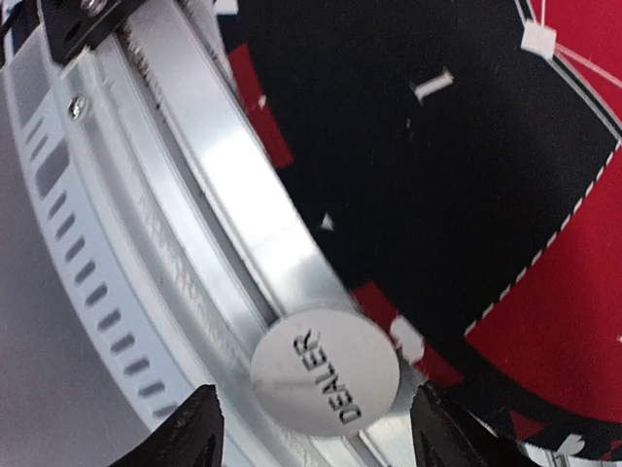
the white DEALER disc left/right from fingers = 0.1 inches to the right.
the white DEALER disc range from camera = 3.9 inches.
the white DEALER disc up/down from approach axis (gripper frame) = 0.2 inches up.
